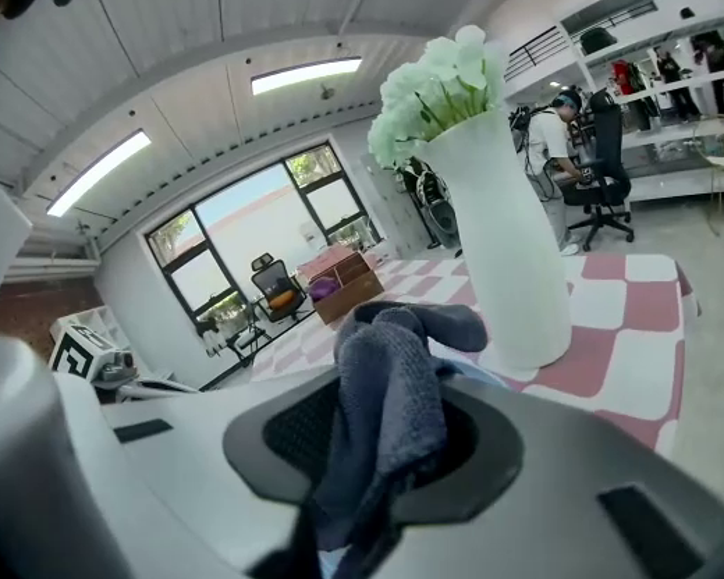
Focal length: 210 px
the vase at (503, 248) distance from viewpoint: 0.14m.
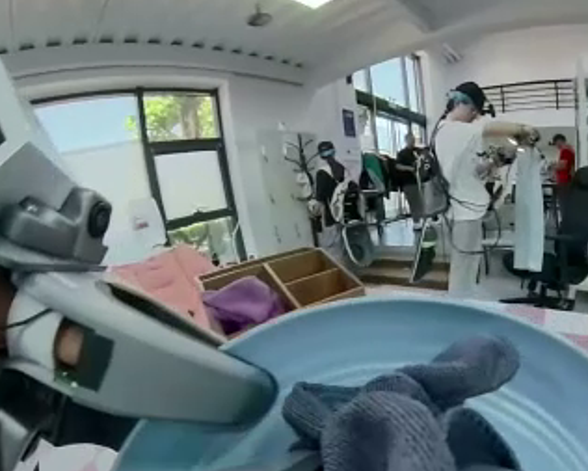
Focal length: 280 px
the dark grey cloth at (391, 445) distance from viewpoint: 0.06m.
